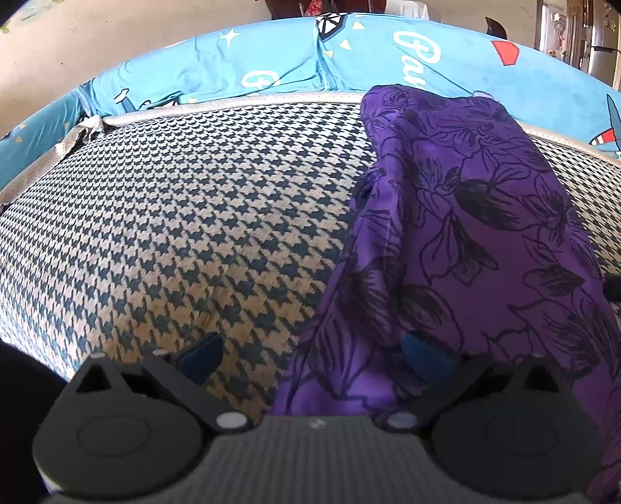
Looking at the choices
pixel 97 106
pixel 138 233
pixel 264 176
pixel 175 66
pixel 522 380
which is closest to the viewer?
pixel 522 380

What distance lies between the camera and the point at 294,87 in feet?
1.509

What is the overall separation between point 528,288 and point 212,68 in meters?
0.627

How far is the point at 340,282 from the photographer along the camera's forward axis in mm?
163

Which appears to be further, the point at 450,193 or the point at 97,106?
the point at 97,106

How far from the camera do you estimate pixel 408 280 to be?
0.176 metres

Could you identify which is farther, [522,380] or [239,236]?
[239,236]

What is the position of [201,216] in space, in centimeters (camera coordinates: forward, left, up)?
(25.7, 11.0, 4.9)

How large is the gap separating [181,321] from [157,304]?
0.029 meters

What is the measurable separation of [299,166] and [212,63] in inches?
15.39

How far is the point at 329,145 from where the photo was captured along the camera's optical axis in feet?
1.071

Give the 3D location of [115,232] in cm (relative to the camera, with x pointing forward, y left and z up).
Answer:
(25.3, 21.6, 3.7)

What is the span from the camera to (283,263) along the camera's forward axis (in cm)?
20.6

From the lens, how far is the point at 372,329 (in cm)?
14.5

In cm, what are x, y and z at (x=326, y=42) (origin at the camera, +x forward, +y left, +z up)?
(40.0, -1.6, 39.9)

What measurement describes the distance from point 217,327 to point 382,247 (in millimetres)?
114

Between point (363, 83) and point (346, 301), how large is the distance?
1.442 ft

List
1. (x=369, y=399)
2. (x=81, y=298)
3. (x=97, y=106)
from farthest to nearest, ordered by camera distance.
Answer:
(x=97, y=106)
(x=81, y=298)
(x=369, y=399)

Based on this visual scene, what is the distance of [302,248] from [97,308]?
0.585 feet

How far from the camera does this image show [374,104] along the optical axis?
29.6 centimetres

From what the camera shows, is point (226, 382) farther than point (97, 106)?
No

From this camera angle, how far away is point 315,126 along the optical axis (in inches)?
14.39

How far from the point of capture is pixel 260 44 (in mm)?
423
